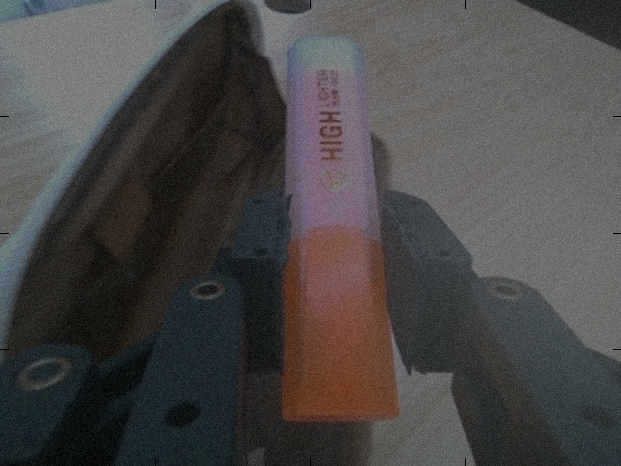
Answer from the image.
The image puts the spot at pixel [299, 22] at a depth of 416mm.
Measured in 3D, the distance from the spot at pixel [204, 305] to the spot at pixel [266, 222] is 25mm.
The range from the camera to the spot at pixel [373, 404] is 76mm.
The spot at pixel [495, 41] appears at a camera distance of 431mm.
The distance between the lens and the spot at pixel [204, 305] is 70mm.
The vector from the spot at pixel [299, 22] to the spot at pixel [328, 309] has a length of 401mm.
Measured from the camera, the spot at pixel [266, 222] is 89mm away.
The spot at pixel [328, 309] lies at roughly 83mm from the camera.
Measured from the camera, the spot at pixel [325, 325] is 81mm away.
